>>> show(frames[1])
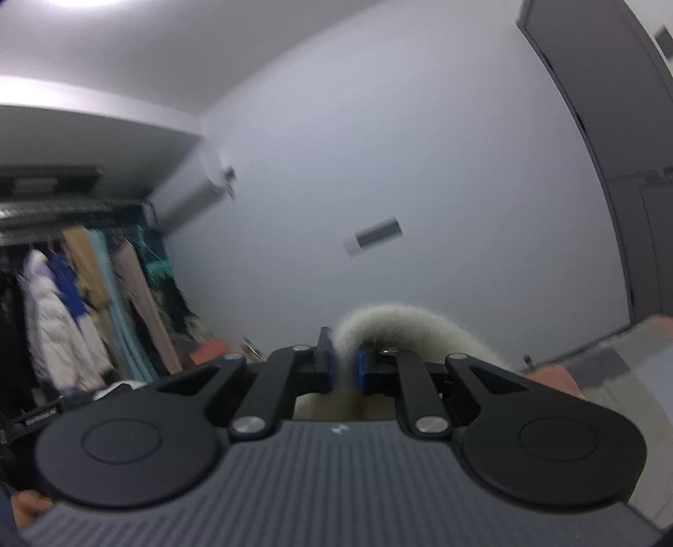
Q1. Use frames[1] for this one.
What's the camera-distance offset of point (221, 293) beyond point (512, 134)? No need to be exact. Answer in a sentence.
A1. The distance from the camera to point (221, 293) exceeds that to point (512, 134) by 0.8 m.

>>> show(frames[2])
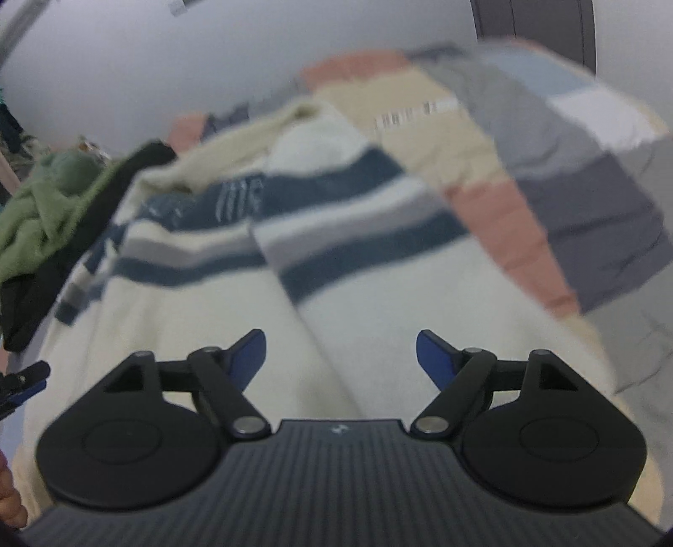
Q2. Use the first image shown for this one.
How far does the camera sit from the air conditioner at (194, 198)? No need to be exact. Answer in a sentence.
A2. From the lens, the air conditioner at (194, 198) is about 2.2 m away.

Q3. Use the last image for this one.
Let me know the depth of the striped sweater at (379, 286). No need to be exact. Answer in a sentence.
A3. The depth at the striped sweater at (379, 286) is 0.2 m.

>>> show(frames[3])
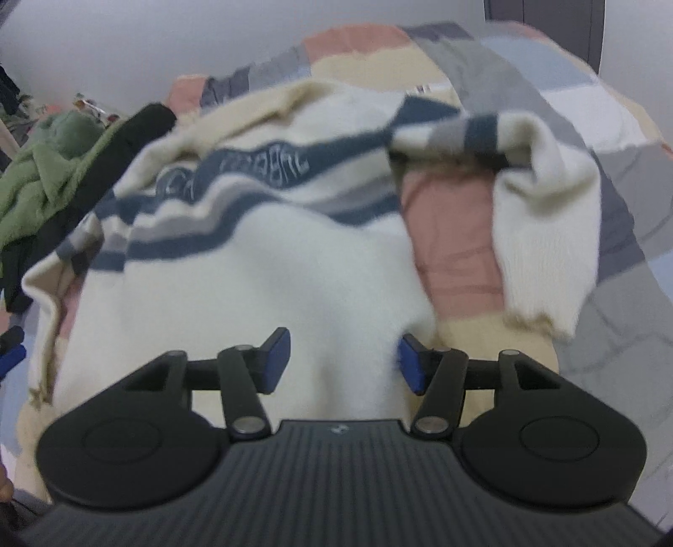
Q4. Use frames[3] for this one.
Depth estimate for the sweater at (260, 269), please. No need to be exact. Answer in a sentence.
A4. Measured from the camera, the sweater at (260, 269) is 0.3 m away.

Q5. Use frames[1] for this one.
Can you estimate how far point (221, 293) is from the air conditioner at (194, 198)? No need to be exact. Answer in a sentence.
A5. Point (221, 293) lies at a distance from the air conditioner at (194, 198) of about 0.8 m.

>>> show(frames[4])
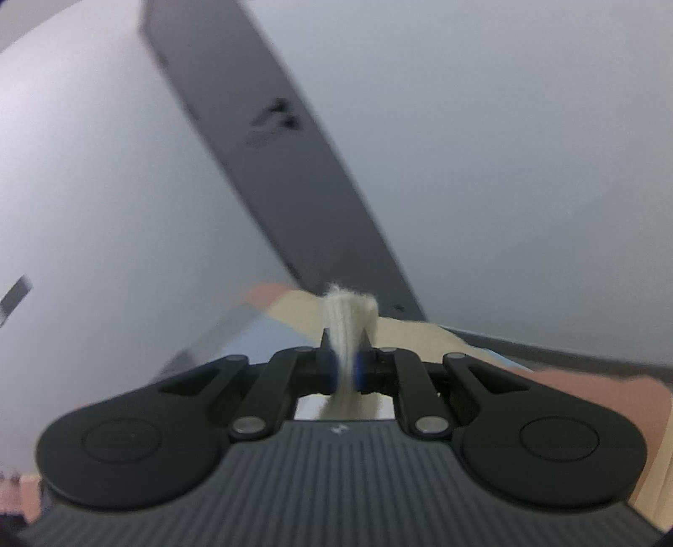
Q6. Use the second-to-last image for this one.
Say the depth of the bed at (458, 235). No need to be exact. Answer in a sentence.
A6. Seen from the camera, the bed at (458, 235) lies at a depth of 0.3 m.

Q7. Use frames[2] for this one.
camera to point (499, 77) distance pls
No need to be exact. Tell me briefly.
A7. The camera is separated from point (499, 77) by 0.5 m.

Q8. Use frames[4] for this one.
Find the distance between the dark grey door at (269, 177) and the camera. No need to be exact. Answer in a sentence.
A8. The dark grey door at (269, 177) lies at roughly 1.2 m from the camera.

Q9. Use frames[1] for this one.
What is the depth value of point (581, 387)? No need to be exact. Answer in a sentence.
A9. The distance between the camera and point (581, 387) comes out to 0.5 m.

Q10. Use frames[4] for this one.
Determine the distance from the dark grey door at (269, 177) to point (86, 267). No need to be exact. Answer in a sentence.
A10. The actual distance between the dark grey door at (269, 177) and point (86, 267) is close to 1.1 m.

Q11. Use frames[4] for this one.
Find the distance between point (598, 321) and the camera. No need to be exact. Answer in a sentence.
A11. The estimated depth of point (598, 321) from the camera is 0.6 m.

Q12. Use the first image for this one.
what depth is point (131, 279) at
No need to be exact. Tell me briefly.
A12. Measured from the camera, point (131, 279) is 1.6 m away.

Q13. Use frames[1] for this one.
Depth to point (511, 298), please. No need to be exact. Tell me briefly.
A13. Point (511, 298) sits 1.6 m from the camera.

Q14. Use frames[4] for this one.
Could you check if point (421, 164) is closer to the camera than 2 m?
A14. Yes

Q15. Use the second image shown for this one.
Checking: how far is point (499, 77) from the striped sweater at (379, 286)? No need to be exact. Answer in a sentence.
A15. The straight-line distance between point (499, 77) and the striped sweater at (379, 286) is 0.5 m.

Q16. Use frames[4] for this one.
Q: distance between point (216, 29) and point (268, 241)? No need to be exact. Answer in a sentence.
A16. The actual distance between point (216, 29) and point (268, 241) is close to 1.2 m.

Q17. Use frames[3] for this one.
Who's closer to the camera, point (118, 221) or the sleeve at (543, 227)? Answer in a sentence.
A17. Between point (118, 221) and the sleeve at (543, 227), the lens is nearest to the sleeve at (543, 227).

